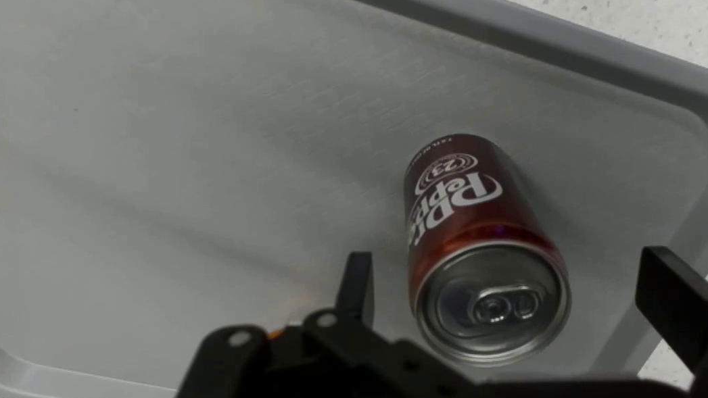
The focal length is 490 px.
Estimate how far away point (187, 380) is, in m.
0.093
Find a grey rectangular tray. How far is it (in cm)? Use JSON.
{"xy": [211, 108], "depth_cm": 23.9}
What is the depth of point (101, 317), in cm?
29.6
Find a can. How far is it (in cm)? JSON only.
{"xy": [487, 274], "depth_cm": 16.4}
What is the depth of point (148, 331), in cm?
30.2
